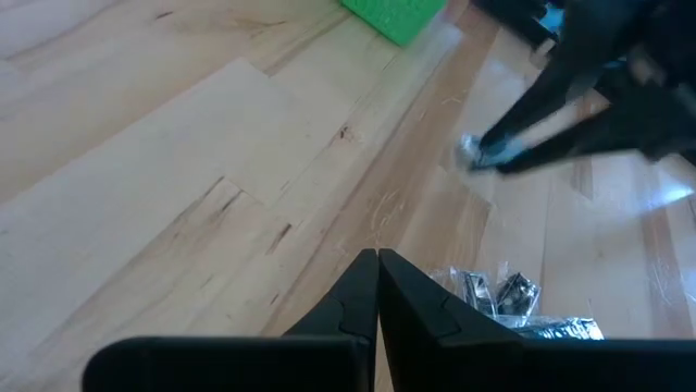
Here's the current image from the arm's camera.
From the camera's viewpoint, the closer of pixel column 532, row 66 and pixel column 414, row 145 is pixel column 414, row 145.
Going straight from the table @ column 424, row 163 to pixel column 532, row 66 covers 24.6cm.
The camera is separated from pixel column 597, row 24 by 15.6cm.
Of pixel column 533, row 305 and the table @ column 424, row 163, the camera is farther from the table @ column 424, row 163.
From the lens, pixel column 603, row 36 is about 15.5cm away.
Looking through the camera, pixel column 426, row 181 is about 21.3cm away.
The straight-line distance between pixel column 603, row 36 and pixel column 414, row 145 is 10.7cm.
